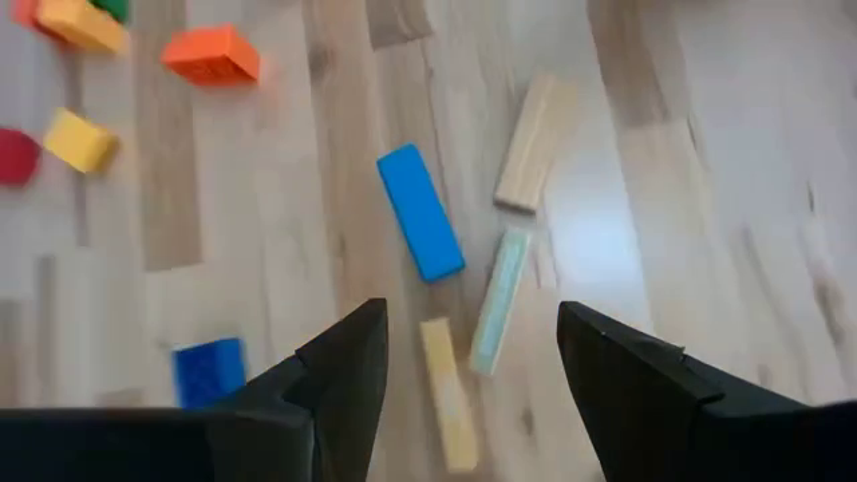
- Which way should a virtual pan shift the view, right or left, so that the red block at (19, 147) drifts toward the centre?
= left
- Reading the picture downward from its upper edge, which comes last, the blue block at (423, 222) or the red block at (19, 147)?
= the blue block
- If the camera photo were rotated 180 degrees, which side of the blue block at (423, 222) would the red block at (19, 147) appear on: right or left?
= right
